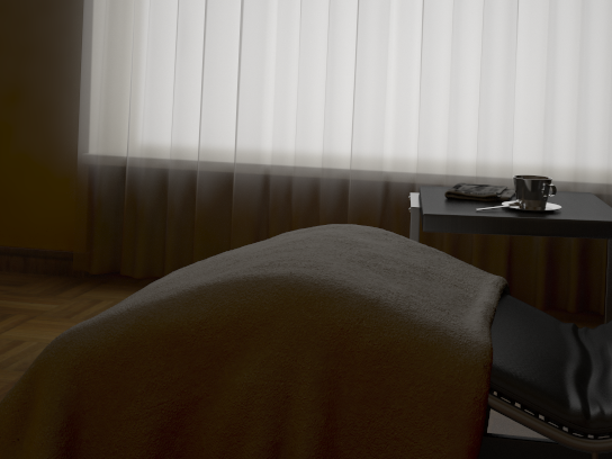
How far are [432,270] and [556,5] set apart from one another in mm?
1605

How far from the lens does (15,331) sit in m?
3.23

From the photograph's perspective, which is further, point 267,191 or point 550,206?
point 267,191

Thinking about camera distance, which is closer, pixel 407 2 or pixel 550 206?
pixel 550 206

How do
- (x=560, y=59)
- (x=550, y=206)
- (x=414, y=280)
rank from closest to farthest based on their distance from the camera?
(x=414, y=280) → (x=550, y=206) → (x=560, y=59)

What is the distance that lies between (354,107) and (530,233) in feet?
4.10

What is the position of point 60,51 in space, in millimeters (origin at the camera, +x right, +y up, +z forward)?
(-946, 686, 3842)

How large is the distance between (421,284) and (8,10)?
8.49 ft

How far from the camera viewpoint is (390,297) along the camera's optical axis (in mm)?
1748

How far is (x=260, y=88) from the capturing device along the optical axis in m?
3.57

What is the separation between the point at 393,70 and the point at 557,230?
1.29 m

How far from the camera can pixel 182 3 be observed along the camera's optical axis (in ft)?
11.7

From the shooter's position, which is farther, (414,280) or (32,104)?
(32,104)

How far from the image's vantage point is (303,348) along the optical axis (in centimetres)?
171

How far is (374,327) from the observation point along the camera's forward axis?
169 cm

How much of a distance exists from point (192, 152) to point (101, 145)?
34 centimetres

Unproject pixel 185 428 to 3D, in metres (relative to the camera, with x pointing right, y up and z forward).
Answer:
(-0.21, -0.34, 1.80)

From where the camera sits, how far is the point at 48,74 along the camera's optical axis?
152 inches

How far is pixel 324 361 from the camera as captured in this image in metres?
1.71

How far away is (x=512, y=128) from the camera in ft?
11.0

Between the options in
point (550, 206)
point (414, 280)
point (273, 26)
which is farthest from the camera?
point (273, 26)

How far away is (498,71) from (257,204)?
100 centimetres

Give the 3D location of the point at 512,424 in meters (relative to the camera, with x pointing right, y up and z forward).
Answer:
(0.51, -0.47, 2.51)
